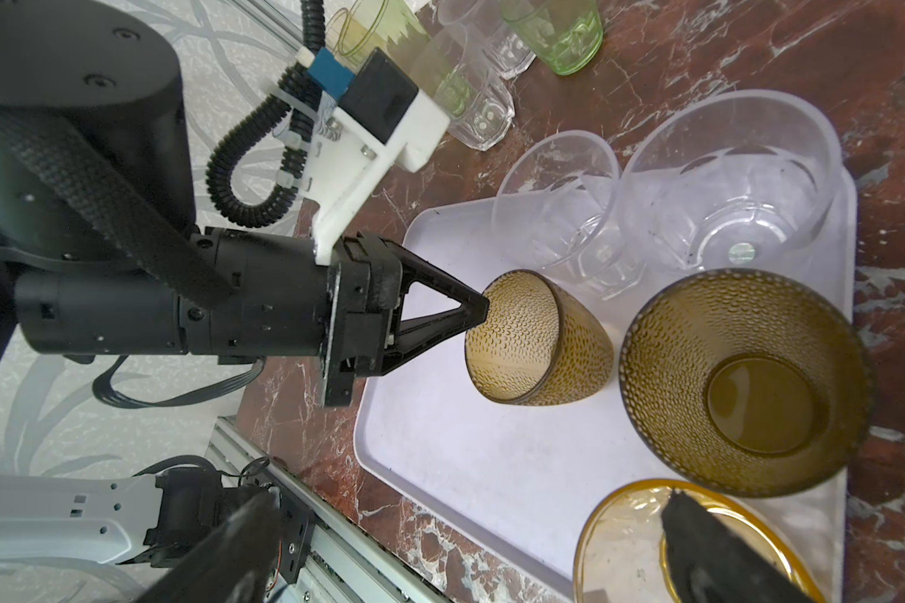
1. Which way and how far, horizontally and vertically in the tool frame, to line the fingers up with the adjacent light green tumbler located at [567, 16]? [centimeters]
Move 9.0 cm right and 13.6 cm up.
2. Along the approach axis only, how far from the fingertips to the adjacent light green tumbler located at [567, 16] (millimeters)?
330 mm ahead.
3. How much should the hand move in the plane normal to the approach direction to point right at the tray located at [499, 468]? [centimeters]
Move the gripper 2.8 cm right and 16.5 cm down.
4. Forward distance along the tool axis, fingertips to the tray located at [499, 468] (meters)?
Roughly 0.151 m ahead of the tips.
